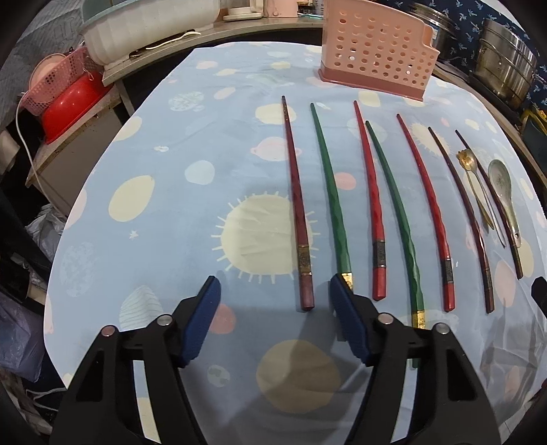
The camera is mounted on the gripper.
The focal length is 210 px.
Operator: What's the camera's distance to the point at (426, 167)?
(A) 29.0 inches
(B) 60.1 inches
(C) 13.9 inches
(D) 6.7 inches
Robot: (D) 6.7 inches
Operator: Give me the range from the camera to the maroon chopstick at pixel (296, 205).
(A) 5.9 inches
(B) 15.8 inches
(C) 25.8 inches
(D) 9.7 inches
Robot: (A) 5.9 inches
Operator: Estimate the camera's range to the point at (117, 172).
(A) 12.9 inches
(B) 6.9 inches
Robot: (B) 6.9 inches
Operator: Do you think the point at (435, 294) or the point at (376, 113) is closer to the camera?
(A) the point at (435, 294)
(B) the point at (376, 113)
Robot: (A) the point at (435, 294)
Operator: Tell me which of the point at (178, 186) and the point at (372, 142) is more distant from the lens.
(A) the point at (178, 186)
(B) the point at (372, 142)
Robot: (B) the point at (372, 142)
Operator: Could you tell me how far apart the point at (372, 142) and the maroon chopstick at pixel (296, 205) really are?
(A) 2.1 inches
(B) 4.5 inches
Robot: (B) 4.5 inches
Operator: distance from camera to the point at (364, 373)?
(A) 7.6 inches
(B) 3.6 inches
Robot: (B) 3.6 inches
